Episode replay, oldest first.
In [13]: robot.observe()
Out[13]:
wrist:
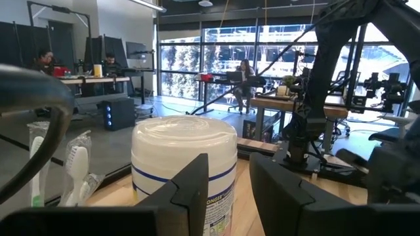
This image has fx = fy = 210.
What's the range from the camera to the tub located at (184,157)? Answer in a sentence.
The depth at the tub located at (184,157) is 0.6 feet.

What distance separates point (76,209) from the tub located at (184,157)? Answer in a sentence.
The 3D distance between point (76,209) and the tub located at (184,157) comes to 0.5 feet.

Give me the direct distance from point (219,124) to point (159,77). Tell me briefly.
The distance of point (219,124) from point (159,77) is about 18.4 feet.

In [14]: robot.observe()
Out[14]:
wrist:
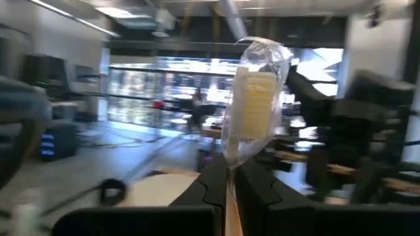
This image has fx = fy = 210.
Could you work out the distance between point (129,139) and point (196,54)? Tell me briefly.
The distance separating point (129,139) and point (196,54) is roughly 7.5 feet.

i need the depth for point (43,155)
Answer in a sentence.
The estimated depth of point (43,155) from the camera is 9.8 feet.

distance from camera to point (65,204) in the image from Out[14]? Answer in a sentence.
Point (65,204) in the image from Out[14] appears at a camera distance of 6.8 feet.

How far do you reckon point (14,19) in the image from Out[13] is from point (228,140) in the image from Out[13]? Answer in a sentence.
The Euclidean distance from point (14,19) in the image from Out[13] to point (228,140) in the image from Out[13] measures 17.5 feet.

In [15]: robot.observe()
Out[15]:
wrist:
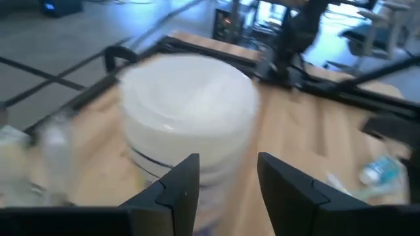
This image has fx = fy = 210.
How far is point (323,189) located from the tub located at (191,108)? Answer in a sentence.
The segment joining point (323,189) and the tub located at (191,108) has a length of 0.3 feet.

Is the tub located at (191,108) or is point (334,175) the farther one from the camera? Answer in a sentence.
Between the tub located at (191,108) and point (334,175), the object deeper in the scene is point (334,175).

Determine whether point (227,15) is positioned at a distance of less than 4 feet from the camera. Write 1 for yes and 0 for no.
0

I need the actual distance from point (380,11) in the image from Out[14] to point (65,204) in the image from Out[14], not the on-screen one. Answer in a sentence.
The distance of point (380,11) in the image from Out[14] from point (65,204) in the image from Out[14] is about 16.4 feet.

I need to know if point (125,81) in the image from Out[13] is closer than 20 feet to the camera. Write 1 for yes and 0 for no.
1

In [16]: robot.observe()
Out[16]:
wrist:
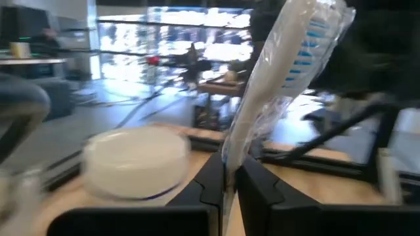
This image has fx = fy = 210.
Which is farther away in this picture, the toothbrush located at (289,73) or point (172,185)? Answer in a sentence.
Between the toothbrush located at (289,73) and point (172,185), the greater distance from the camera belongs to point (172,185).

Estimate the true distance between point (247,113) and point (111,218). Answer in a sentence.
The direct distance between point (247,113) and point (111,218) works out to 0.2 feet.

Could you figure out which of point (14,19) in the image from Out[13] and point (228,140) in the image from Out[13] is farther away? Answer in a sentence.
Checking point (14,19) in the image from Out[13] against point (228,140) in the image from Out[13], the farther from the camera turns out to be point (14,19) in the image from Out[13].

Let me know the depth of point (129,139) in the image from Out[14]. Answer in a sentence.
Point (129,139) in the image from Out[14] lies at roughly 14.5 feet from the camera.

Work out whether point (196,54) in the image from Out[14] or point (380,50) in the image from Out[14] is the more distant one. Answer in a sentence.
Ranking point (196,54) in the image from Out[14] and point (380,50) in the image from Out[14] by depth, the farther comes out as point (196,54) in the image from Out[14].

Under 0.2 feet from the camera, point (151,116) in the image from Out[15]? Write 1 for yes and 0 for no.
0

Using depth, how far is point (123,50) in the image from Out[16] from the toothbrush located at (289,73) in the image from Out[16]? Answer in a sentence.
Between point (123,50) in the image from Out[16] and the toothbrush located at (289,73) in the image from Out[16], the distance is 17.2 feet.

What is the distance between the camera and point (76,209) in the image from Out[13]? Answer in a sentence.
The camera sees point (76,209) in the image from Out[13] at a depth of 0.1 feet.

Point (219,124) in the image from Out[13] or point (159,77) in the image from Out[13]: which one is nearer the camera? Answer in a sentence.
The nearer to the camera, of point (219,124) in the image from Out[13] and point (159,77) in the image from Out[13], is point (219,124) in the image from Out[13].

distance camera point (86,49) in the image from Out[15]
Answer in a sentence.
From where the picture was taken, point (86,49) in the image from Out[15] is about 7.9 feet away.

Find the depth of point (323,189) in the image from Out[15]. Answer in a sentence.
The image puts point (323,189) in the image from Out[15] at a depth of 0.2 feet.

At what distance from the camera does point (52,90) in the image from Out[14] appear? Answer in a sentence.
From the lens, point (52,90) in the image from Out[14] is about 10.9 feet away.

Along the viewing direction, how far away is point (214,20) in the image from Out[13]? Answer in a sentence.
The range from the camera to point (214,20) in the image from Out[13] is 15.6 feet.

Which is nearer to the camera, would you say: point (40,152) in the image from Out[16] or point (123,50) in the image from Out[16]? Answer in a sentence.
Checking point (40,152) in the image from Out[16] against point (123,50) in the image from Out[16], the one with less depth is point (40,152) in the image from Out[16].

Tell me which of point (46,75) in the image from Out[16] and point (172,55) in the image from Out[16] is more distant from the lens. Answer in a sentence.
Of point (46,75) in the image from Out[16] and point (172,55) in the image from Out[16], the more distant from the viewpoint is point (172,55) in the image from Out[16].

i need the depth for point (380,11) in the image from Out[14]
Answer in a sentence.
By my estimate, point (380,11) in the image from Out[14] is 10.9 feet from the camera.

